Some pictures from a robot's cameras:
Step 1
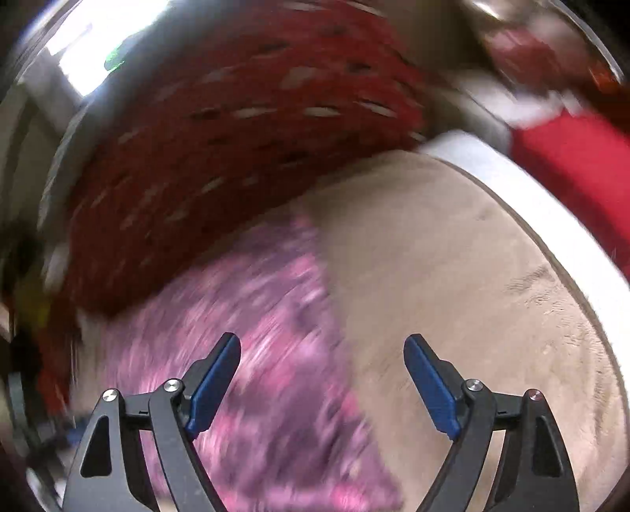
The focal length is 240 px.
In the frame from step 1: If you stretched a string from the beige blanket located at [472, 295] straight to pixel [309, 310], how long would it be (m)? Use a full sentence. A straight line from the beige blanket located at [472, 295] to pixel [309, 310] would be 0.116 metres long.
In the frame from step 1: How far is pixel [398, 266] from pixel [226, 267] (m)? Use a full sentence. The actual distance between pixel [398, 266] and pixel [226, 267] is close to 0.177 metres.
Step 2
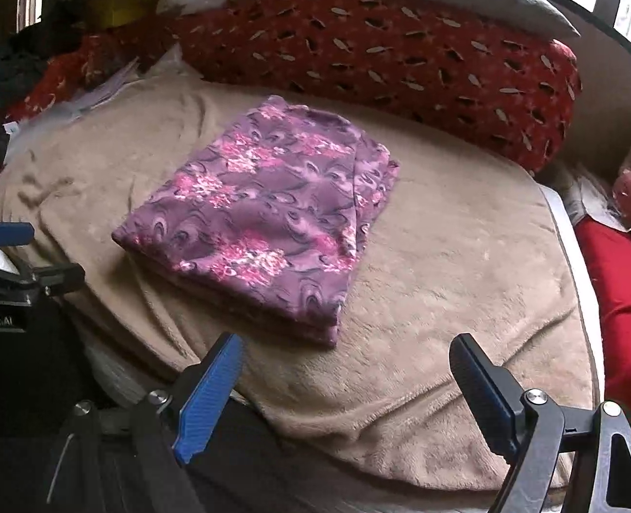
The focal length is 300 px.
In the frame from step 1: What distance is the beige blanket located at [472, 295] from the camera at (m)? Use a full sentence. The beige blanket located at [472, 295] sits 0.130 metres from the camera.
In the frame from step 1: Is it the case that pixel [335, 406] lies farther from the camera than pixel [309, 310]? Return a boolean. False
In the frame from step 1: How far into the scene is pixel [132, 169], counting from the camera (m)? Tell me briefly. The z-distance from the camera to pixel [132, 169] is 0.282 metres.
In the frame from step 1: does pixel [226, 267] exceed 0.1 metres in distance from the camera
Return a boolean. True
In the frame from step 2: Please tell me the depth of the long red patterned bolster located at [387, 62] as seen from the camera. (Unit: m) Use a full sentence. The long red patterned bolster located at [387, 62] has a depth from the camera of 0.521 metres.
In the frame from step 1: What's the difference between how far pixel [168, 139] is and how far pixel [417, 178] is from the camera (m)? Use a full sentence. From the camera, pixel [168, 139] is more distant than pixel [417, 178] by 0.052 metres.
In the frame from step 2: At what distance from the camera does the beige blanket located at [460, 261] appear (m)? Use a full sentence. The estimated depth of the beige blanket located at [460, 261] from the camera is 0.276 metres.
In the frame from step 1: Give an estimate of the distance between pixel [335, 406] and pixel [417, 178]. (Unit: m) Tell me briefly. The straight-line distance between pixel [335, 406] and pixel [417, 178] is 0.212 metres.
